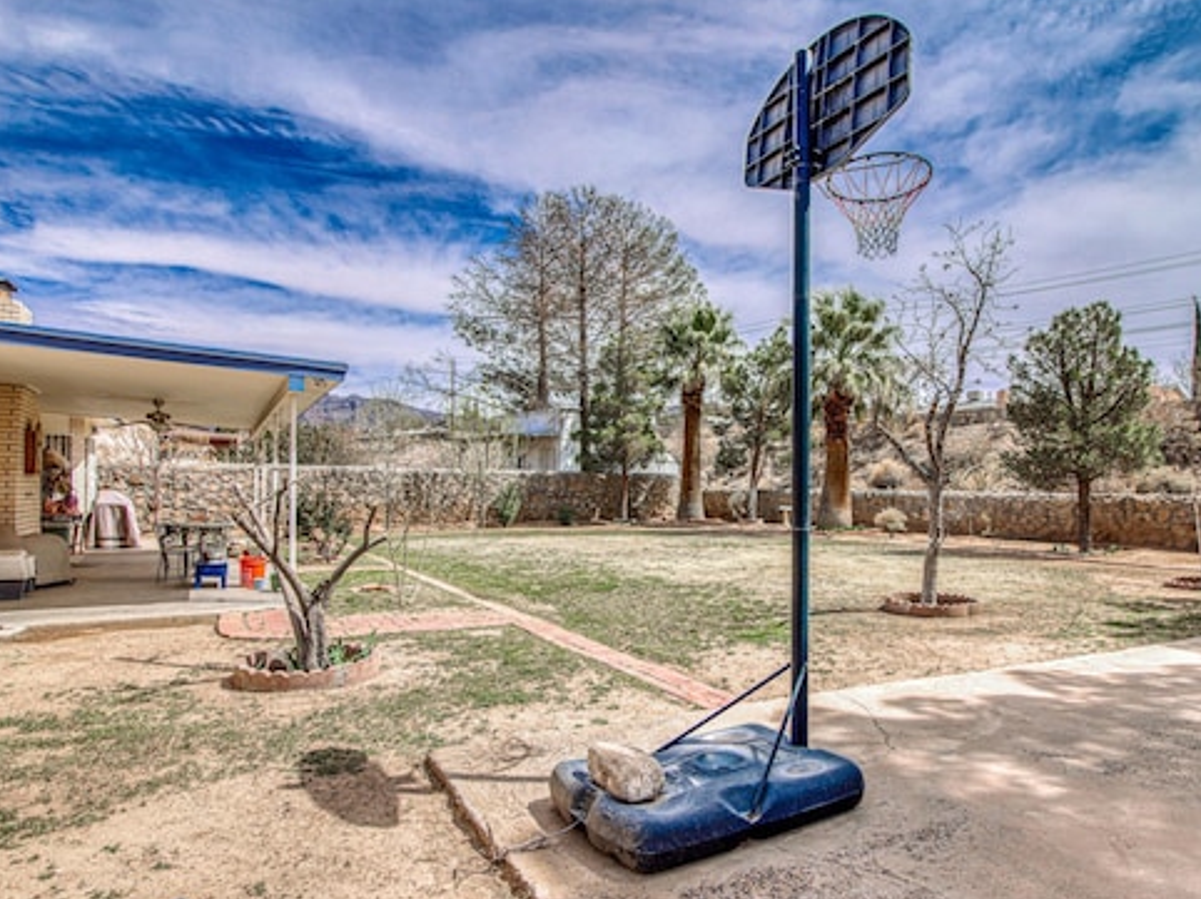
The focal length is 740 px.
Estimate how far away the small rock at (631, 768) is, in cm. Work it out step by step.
Opposite edges: (586, 761), (666, 782)
Physical span ~ 31.5 cm
Span in pixels = sqrt((666 - 586)**2 + (782 - 761)**2) = 83 px
Depth = focal length * physical span / span in pixels = 740 * 31.5 / 83 = 280.8 cm
